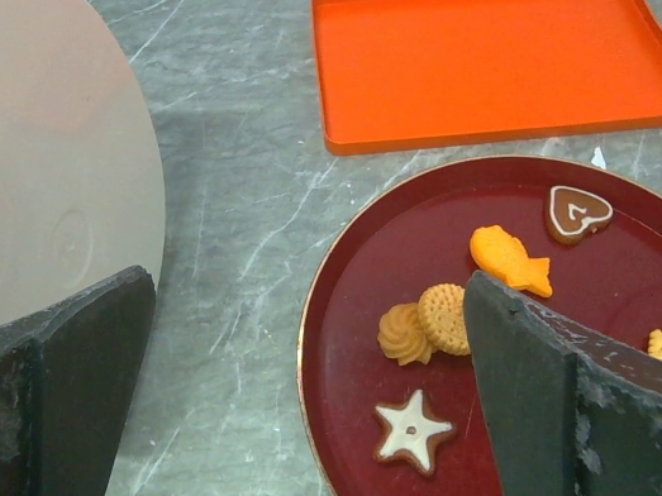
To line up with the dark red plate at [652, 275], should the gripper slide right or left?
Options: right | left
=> right
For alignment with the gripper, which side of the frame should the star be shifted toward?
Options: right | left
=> left
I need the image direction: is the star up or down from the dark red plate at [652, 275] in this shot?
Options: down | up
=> down
